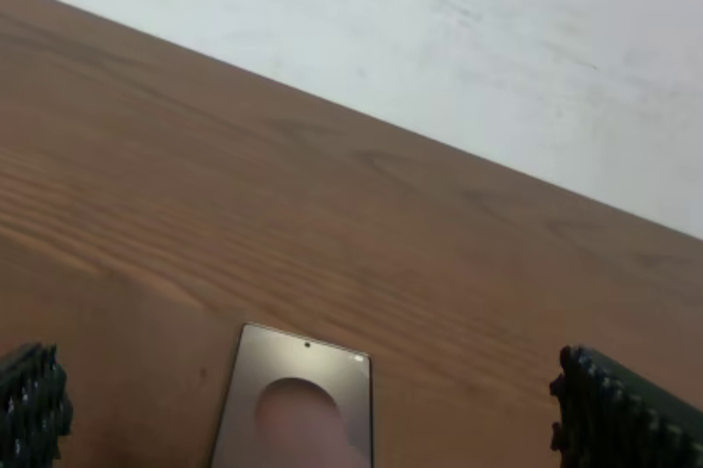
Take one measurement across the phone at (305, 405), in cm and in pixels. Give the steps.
Actual span ≈ 8.0 cm
Endpoints: (223, 405), (370, 405)
Span in the image = 370 − 223 = 147 px
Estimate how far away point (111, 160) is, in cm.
39.3
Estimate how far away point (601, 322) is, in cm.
44.3
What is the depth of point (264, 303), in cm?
33.4
